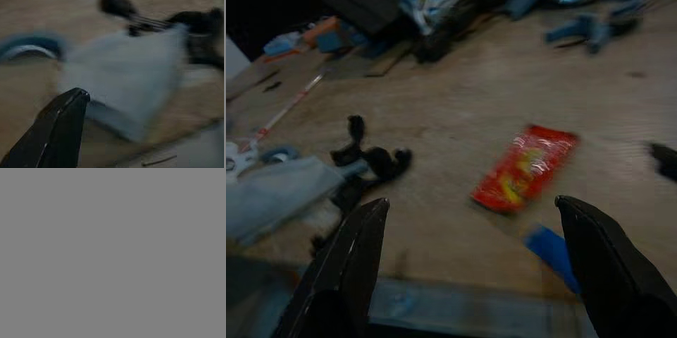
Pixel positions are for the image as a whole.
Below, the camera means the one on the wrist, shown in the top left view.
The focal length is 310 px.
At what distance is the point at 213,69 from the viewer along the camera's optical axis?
0.745ft

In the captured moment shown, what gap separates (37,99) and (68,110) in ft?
0.39

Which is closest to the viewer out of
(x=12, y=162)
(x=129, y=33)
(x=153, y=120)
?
(x=12, y=162)

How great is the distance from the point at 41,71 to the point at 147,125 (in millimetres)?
88

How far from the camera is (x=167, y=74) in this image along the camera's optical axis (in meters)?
0.21

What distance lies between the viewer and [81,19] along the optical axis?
0.28 meters

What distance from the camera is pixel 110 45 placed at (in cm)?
23.2

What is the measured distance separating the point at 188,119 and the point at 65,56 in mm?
101

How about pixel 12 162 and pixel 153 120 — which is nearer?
pixel 12 162

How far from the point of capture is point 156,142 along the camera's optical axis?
0.19 metres

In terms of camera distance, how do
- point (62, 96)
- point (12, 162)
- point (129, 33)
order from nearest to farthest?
1. point (12, 162)
2. point (62, 96)
3. point (129, 33)

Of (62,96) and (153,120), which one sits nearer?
(62,96)

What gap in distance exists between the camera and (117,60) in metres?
0.22

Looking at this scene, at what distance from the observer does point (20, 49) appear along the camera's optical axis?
24.5cm

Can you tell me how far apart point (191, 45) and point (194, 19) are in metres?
0.04

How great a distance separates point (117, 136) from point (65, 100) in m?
0.10

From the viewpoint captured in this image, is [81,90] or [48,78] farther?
[48,78]

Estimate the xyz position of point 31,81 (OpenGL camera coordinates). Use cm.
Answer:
(-5.5, 0.2, -22.1)

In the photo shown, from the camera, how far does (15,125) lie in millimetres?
196

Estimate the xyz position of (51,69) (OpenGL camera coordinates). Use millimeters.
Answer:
(-43, 11, -229)

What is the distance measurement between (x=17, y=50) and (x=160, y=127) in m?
0.12

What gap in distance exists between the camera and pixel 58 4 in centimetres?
30.2

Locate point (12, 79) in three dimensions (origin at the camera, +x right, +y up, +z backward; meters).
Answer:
(-0.068, 0.004, -0.223)
